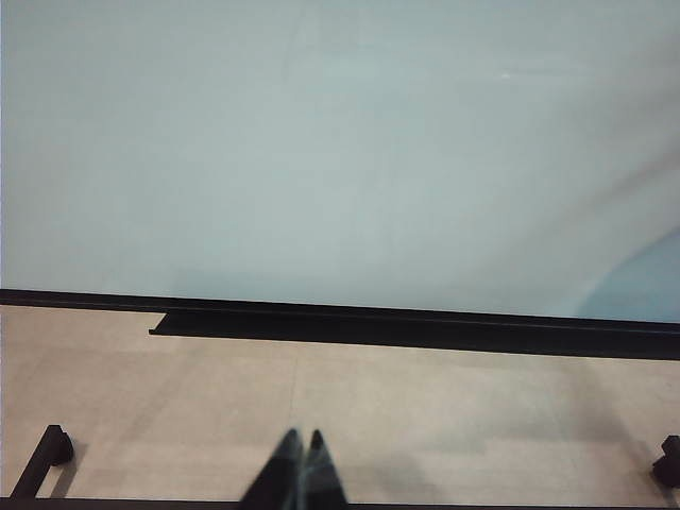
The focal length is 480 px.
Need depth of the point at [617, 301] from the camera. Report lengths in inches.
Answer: 23.6 inches
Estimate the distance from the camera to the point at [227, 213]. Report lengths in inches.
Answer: 21.7 inches
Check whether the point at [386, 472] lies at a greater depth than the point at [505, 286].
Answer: no
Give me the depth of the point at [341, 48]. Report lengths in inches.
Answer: 17.3 inches
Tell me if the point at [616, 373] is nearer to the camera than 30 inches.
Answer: yes
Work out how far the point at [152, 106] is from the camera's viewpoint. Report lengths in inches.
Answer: 19.0 inches
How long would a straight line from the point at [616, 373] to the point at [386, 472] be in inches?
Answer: 11.8 inches
